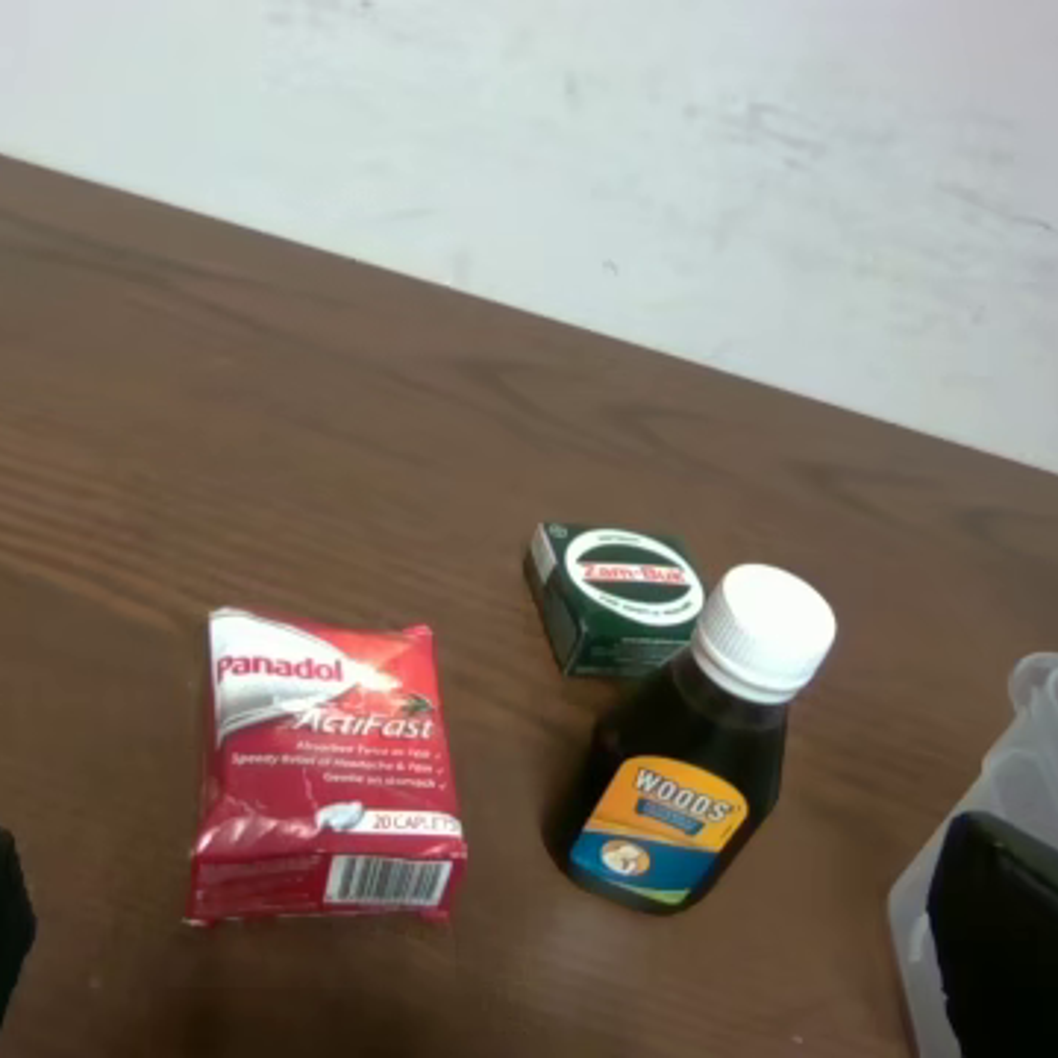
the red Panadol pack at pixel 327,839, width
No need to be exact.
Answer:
6 centimeters
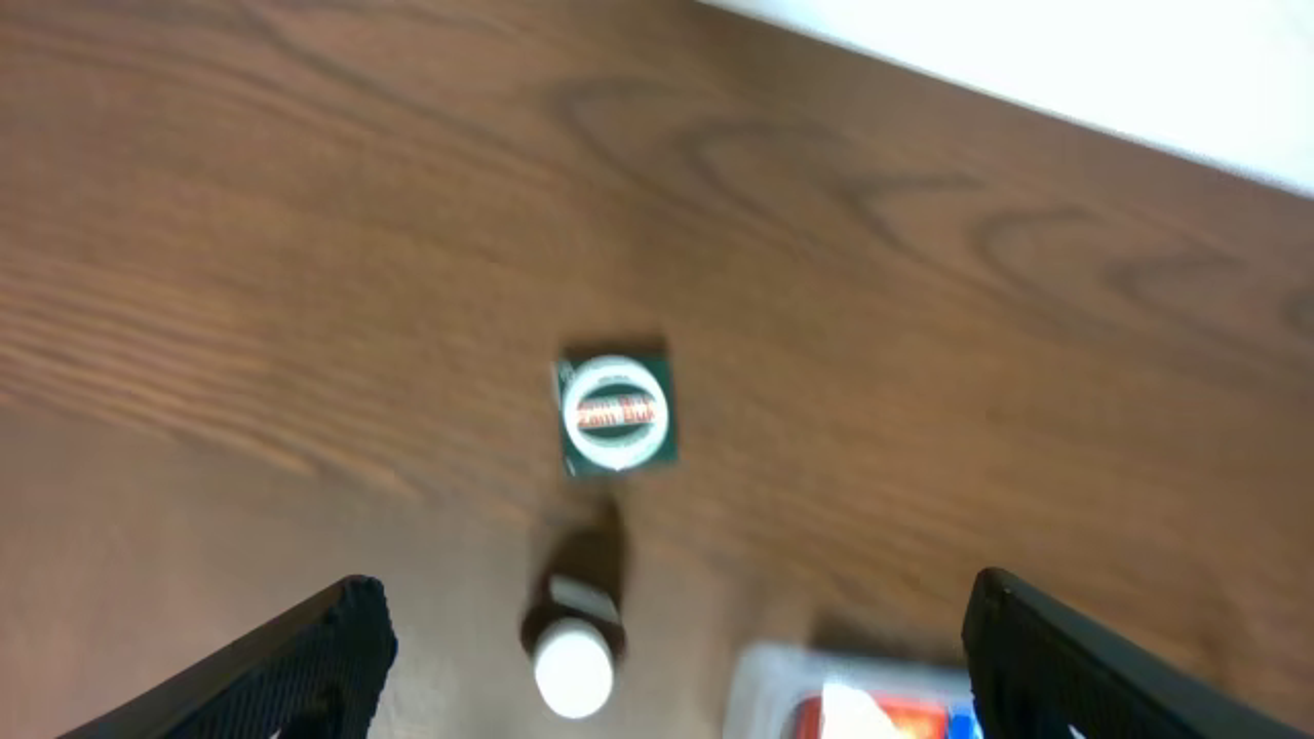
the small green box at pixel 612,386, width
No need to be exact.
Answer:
6 centimeters
